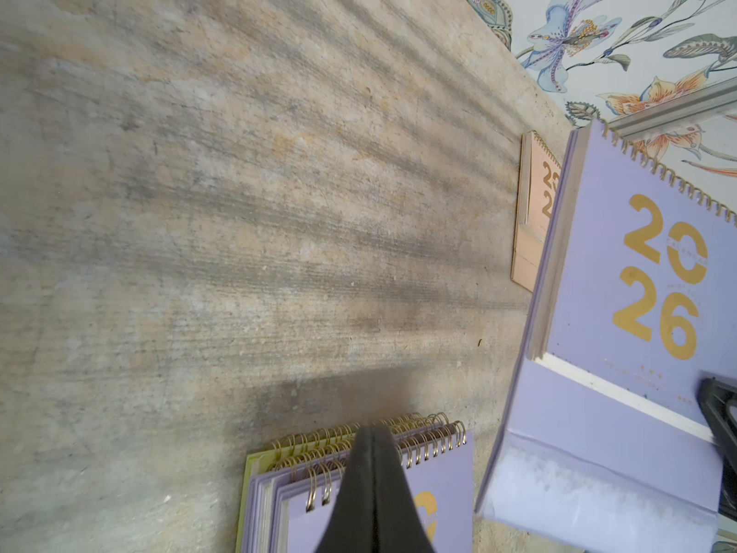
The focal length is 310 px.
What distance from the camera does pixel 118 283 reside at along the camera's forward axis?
0.499ft

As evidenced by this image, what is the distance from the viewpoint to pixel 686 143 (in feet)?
1.850

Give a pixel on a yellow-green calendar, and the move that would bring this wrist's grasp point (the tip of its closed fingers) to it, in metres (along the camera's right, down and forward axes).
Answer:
[243, 507], offset (-0.072, 0.072, 0.080)

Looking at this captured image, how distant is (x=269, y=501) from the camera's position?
0.152 meters

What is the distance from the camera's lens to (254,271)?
0.193 metres

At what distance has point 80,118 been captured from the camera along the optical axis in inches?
5.76

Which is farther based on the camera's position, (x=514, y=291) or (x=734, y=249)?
(x=514, y=291)

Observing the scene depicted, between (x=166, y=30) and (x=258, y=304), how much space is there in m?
0.151

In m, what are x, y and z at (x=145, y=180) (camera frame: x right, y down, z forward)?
(-0.115, -0.046, 0.161)

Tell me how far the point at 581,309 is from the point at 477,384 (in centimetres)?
20.0

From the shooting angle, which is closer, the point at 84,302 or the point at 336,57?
the point at 84,302

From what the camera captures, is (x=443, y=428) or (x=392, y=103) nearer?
(x=443, y=428)

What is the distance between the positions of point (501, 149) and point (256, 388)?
0.393 meters

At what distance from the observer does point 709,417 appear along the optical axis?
0.554 feet

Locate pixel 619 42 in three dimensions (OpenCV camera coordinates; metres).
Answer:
(0.378, -0.329, 0.449)

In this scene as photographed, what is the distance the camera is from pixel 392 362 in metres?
0.260

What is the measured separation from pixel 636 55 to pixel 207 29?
62.0 centimetres

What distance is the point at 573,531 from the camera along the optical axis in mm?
154
